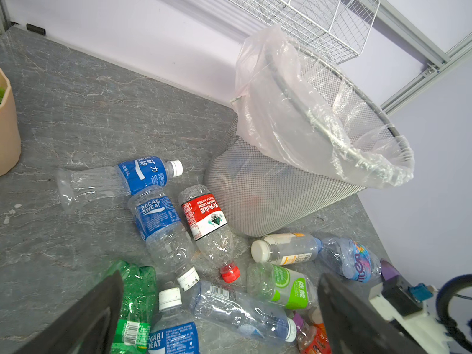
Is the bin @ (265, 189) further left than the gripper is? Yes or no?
no

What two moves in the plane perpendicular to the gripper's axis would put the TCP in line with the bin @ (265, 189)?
right: 0.082 m / down: 0.072 m

